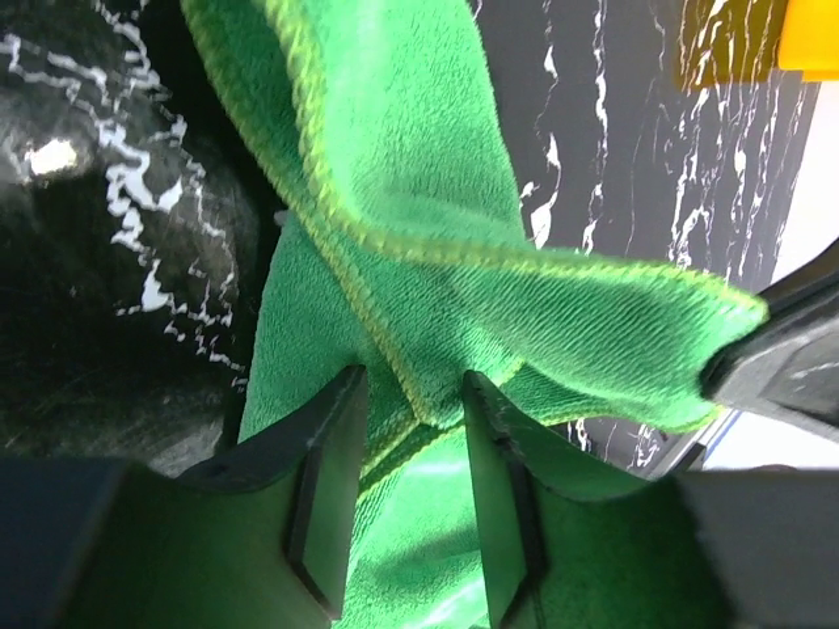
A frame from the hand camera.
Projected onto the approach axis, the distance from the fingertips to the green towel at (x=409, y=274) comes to 1 centimeter.
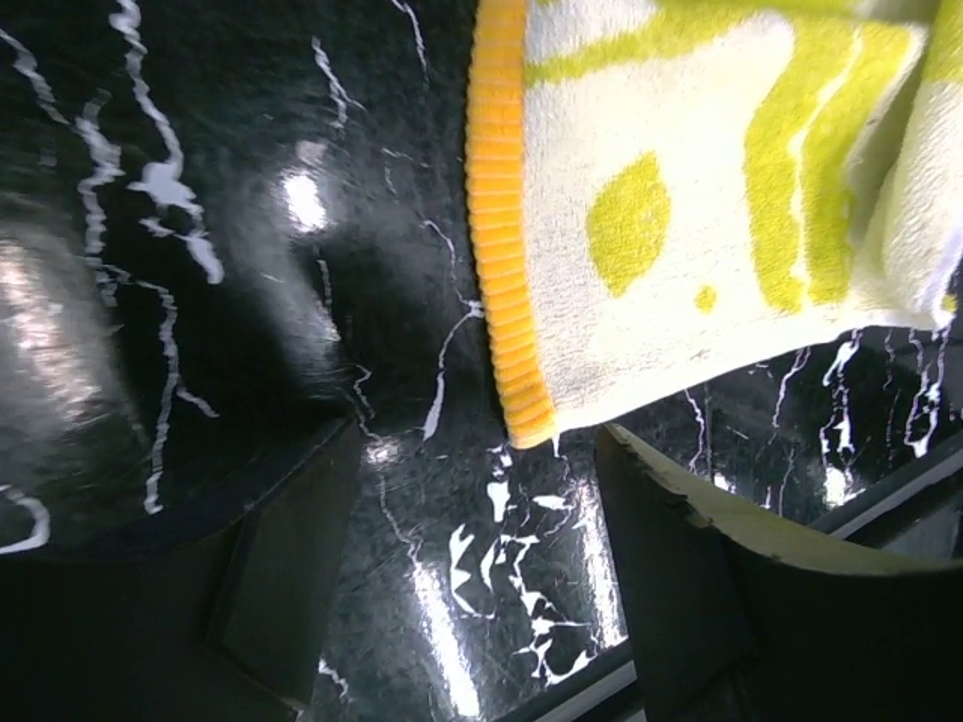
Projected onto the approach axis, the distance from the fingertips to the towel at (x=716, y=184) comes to 8 centimeters.
